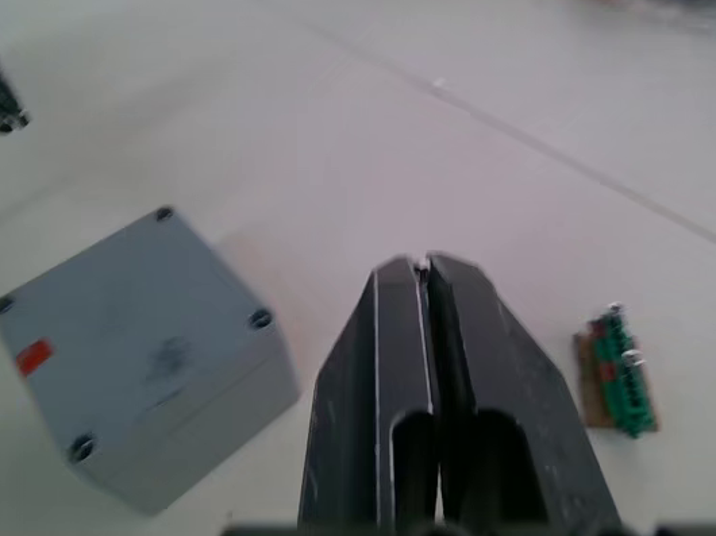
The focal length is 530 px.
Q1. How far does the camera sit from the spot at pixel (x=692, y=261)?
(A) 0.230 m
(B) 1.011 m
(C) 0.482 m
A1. A

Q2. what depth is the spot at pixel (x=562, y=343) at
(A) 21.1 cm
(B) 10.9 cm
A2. A

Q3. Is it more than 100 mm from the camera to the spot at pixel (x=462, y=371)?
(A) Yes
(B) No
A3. B

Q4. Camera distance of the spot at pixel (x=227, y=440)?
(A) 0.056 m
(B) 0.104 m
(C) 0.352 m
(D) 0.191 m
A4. D

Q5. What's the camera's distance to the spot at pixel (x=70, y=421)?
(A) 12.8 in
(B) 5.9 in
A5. B

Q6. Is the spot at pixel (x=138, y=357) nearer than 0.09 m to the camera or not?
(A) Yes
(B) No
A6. B

